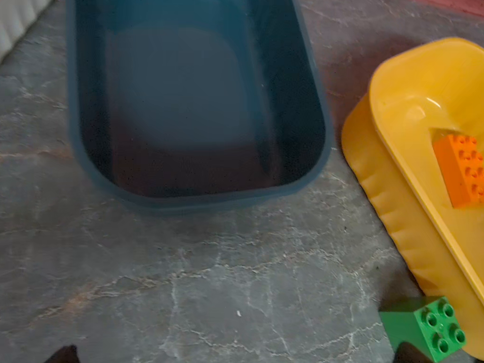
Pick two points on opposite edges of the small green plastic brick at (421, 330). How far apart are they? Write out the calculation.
Physical size ≈ 4.8 cm
Endpoints: (391, 343), (454, 316)
Size in the image = √((454 − 391)² + (343 − 316)²) = 69 px
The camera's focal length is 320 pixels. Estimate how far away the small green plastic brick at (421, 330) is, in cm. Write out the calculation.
Distance = focal length × physical size ÷ size in the image = 320 × 4.8 ÷ 69 = 22.3 cm
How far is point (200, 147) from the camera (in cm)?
25.8
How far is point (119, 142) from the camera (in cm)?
24.3
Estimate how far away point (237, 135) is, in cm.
26.9
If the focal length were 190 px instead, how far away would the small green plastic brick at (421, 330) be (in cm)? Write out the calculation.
Distance = focal length × physical size ÷ size in the image = 190 × 4.8 ÷ 69 = 13.2 cm
